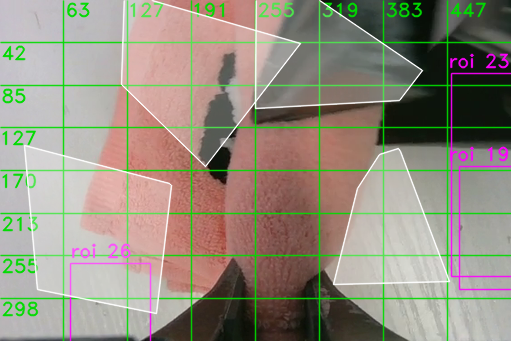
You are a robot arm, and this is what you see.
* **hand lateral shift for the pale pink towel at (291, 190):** right 0.5 centimeters
